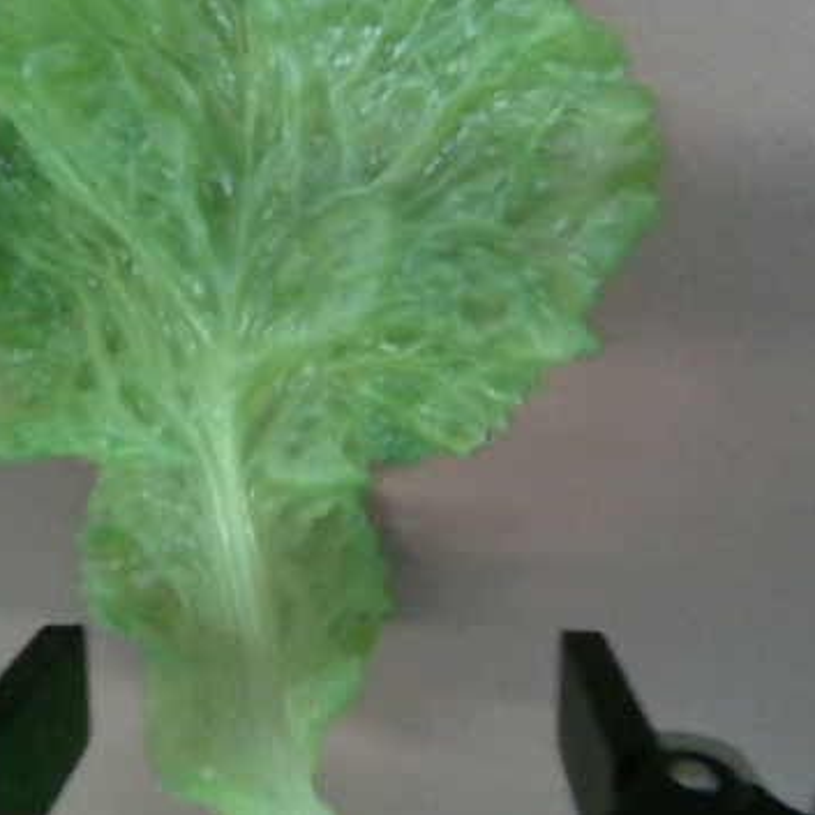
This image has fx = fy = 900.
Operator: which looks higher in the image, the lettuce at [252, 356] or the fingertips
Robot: the lettuce at [252, 356]
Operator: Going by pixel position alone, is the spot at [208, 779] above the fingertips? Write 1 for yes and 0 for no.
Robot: 0
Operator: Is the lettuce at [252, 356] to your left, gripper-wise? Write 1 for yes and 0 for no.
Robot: 1
